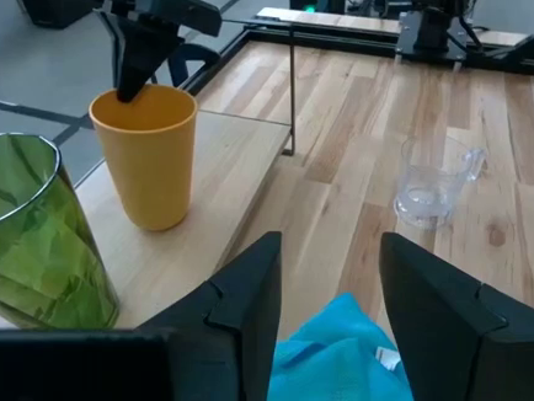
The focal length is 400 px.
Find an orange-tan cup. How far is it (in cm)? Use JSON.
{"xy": [147, 185], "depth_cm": 34.2}
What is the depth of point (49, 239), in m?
0.239
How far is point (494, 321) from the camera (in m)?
0.061
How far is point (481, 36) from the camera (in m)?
0.813
